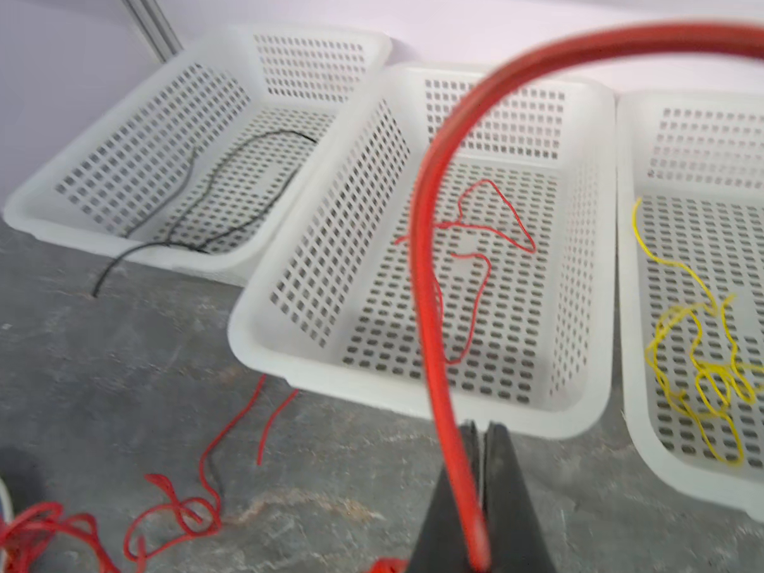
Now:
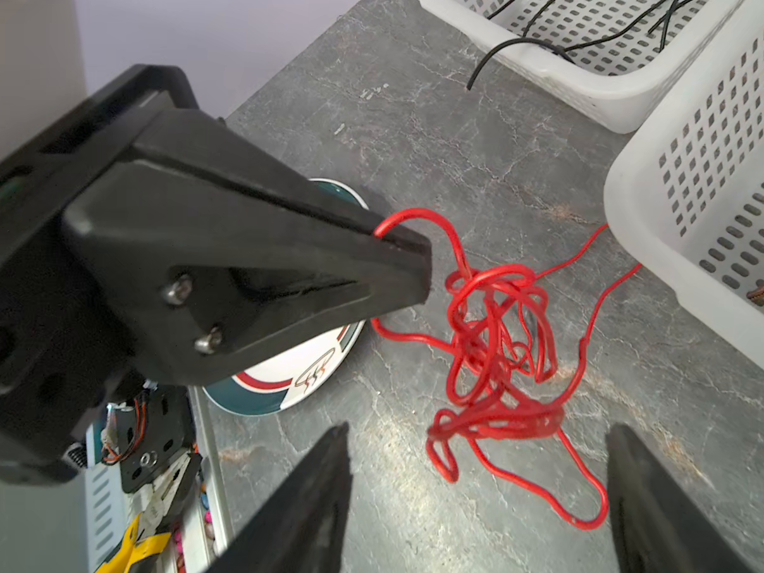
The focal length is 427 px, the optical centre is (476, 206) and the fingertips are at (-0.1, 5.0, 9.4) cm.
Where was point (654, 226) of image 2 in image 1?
[284, 347]
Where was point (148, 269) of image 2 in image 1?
out of view
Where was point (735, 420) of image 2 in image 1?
[388, 459]
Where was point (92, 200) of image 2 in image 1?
out of view
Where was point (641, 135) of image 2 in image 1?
[251, 284]
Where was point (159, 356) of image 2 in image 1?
out of view
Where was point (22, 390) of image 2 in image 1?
out of view
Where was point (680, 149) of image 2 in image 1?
[289, 286]
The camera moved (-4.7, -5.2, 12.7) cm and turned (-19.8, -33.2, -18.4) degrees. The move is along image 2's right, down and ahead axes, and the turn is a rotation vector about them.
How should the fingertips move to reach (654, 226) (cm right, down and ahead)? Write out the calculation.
In image 1: (284, 347)
Lens distortion: small
Without the rotation = (284, 347) rotated by (19.8, 33.2, 18.4) degrees = (536, 166)
Parallax in x = 536 - 654 = -118 px
Pixels from centre = 536 - 476 = 60 px
Depth = (focal length × move right - pixels from centre × move ahead) / parallax = (427 × (-4.7) - 60 × 12.7) / (-118) = (-2006.9 - 762) / (-118) = -2768.9 / (-118) = 23.5 cm
Right of the camera = (x - centre x) × depth / focal length = (654 - 476) × 23.5 / 427 = 9.8 cm
Down from the camera = (y - centre y) × depth / focal length = (226 - 206) × 23.5 / 427 = 1.1 cm
From the fingertips = (right, down, depth) - fingertips = (9.8, 1.1, 23.5) - (-0.1, 5.0, 9.4) = (9.9, -3.9, 14.1) cm
Is that point where the fingertips would close? no
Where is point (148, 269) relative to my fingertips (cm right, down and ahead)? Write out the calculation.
In image 1: out of view, so can't triangulate
Depth ≈ 9.8 cm
Right of the camera = (x - centre x) × depth / focal length = (148 - 476) × 9.8 / 427 = -7.5 cm
Down from the camera = (y - centre y) × depth / focal length = (269 - 206) × 9.8 / 427 = 1.4 cm
From the fingertips = (right, down, depth) - fingertips = (-7.5, 1.4, 9.8) - (-0.1, 5.0, 9.4) = (-7.4, -3.6, 0.4) cm
Is that point where the fingertips would close? no
